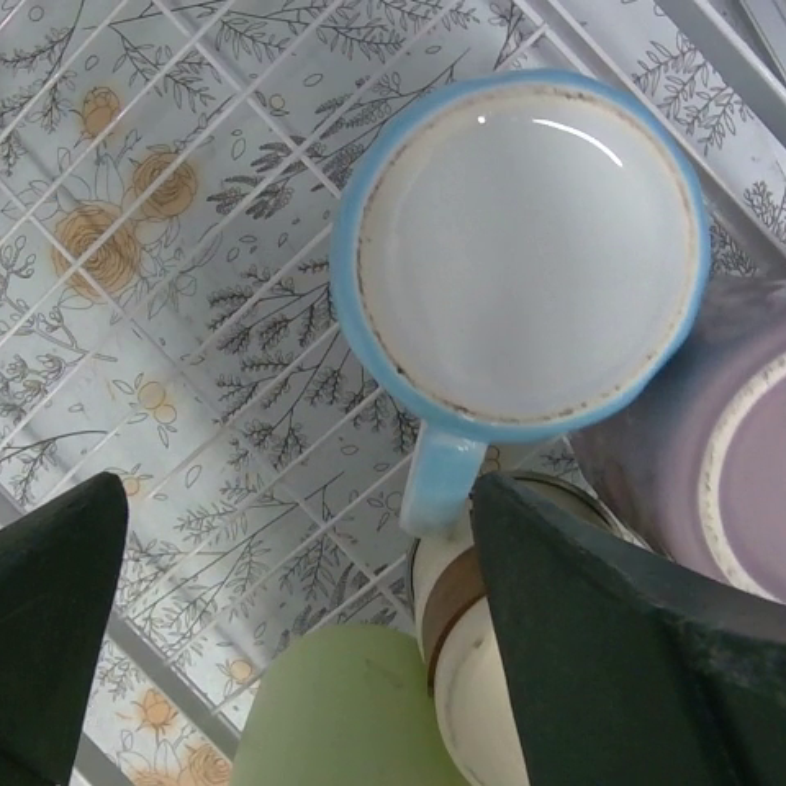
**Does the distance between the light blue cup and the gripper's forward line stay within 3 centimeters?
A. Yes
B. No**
B. No

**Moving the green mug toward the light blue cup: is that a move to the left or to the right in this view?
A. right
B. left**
A. right

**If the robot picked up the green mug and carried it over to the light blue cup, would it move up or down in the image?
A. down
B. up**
B. up

